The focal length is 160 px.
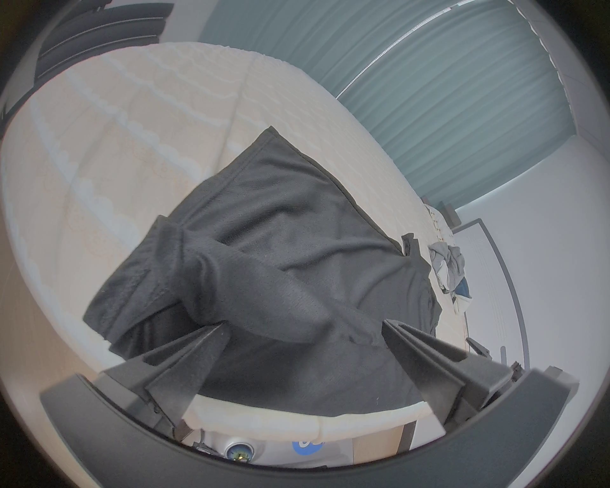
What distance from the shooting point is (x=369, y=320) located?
0.573ft

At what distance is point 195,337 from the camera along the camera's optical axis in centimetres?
6.5

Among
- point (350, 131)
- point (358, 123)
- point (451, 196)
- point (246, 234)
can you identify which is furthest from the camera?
point (451, 196)

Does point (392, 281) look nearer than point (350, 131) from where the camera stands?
Yes

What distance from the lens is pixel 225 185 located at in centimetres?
13.5

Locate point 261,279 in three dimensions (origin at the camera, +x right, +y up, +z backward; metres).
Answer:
(-0.029, -0.025, -0.112)

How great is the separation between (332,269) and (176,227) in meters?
0.147

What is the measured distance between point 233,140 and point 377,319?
288 millimetres

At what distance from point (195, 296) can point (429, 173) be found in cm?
198.0

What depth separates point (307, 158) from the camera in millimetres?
232

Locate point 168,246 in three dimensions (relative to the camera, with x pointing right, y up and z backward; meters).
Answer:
(-0.082, -0.002, -0.083)

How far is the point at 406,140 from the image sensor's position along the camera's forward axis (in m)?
1.197

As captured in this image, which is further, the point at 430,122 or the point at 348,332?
the point at 430,122

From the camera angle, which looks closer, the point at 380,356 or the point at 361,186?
the point at 380,356

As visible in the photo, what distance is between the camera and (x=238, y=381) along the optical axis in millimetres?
83

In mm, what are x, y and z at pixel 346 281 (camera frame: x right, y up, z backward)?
(49, -43, -183)

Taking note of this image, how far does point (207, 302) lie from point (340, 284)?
13.0cm

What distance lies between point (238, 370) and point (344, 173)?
0.365 meters

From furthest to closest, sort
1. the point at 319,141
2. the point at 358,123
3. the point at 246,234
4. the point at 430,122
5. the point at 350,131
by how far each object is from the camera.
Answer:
the point at 430,122 > the point at 358,123 > the point at 350,131 > the point at 319,141 > the point at 246,234

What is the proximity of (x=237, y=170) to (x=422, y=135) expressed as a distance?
174.9 cm

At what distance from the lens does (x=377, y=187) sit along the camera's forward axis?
448 mm

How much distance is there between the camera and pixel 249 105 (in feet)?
0.741

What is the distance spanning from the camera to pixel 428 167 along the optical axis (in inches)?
51.16
